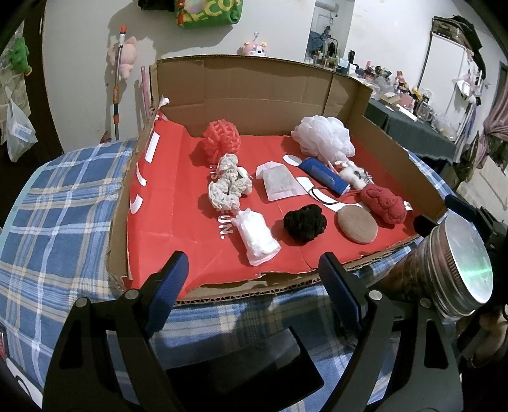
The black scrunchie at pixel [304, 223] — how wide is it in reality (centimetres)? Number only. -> 3.7
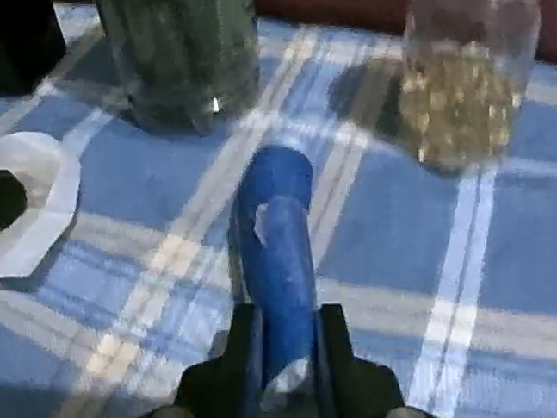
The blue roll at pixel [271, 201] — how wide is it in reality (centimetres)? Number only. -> 1.8
